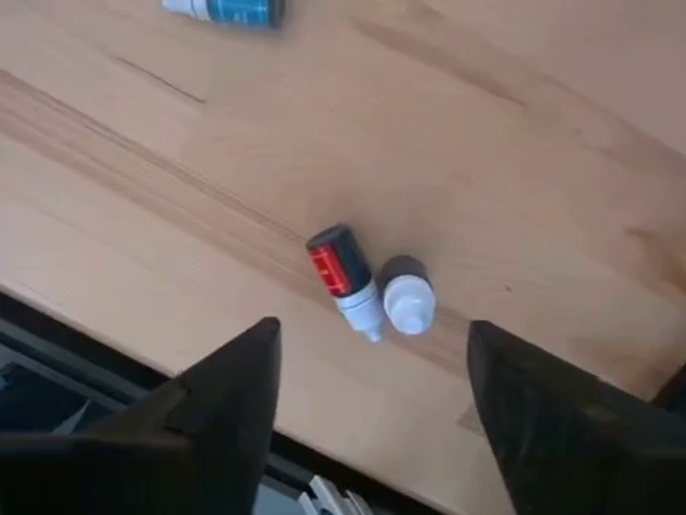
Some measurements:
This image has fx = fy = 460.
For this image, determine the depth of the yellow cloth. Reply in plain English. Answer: I can't answer that: there isn't a yellow cloth in the photo.
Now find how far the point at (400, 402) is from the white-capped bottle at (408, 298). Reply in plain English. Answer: roughly 2.8 inches
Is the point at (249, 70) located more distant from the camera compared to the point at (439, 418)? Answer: No
